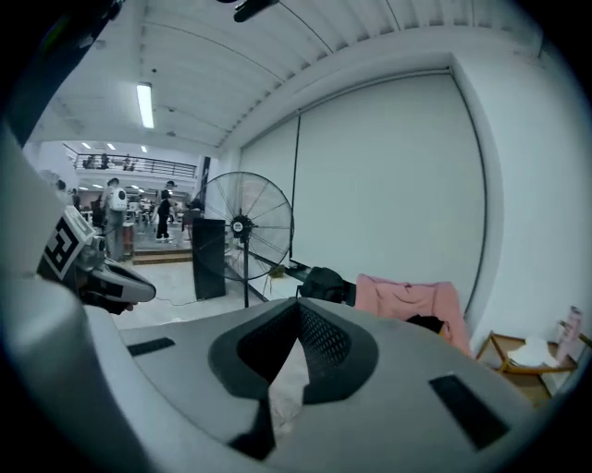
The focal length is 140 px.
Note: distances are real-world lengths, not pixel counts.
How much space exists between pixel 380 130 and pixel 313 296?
5.442ft

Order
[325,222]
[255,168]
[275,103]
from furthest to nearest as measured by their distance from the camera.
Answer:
[255,168] > [275,103] > [325,222]

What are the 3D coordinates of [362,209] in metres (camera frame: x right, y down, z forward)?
(0.565, -0.168, 1.164)

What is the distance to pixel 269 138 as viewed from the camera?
7.382 ft

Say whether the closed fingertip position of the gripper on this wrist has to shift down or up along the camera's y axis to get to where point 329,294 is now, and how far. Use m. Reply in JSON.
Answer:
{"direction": "down", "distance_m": 0.524}

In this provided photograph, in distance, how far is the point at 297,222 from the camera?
5.595ft

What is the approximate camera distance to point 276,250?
1039mm

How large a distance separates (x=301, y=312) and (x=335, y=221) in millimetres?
1311

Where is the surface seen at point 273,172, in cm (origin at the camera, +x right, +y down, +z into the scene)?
(-39.2, -88.6, 209.8)

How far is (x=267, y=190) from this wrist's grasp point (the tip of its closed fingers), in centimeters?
100.8

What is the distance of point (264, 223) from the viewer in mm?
1054

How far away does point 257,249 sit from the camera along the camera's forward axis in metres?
1.083

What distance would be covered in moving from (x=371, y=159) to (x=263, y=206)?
1.034 meters

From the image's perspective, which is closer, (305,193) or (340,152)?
(340,152)

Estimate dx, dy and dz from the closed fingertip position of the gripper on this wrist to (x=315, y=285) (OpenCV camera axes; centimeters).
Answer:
(16.9, 47.5, 110.7)

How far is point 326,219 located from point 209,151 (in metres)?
4.265

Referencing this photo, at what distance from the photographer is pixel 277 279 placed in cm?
175.8

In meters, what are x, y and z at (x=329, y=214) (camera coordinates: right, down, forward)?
(0.321, -0.137, 1.392)

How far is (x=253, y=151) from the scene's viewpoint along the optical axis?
261.6cm

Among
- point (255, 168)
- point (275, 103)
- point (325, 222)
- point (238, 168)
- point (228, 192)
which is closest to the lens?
point (228, 192)

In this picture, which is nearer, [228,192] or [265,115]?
[228,192]

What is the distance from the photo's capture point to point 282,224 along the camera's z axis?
3.374 feet

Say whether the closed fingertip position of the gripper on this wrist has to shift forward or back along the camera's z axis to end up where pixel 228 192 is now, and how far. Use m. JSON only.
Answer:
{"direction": "forward", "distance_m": 0.895}

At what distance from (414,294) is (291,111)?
8.548 ft

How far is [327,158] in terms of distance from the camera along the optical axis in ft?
4.647

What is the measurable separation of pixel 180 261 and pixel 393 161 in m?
4.213

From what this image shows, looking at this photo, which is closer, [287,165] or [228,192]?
[228,192]
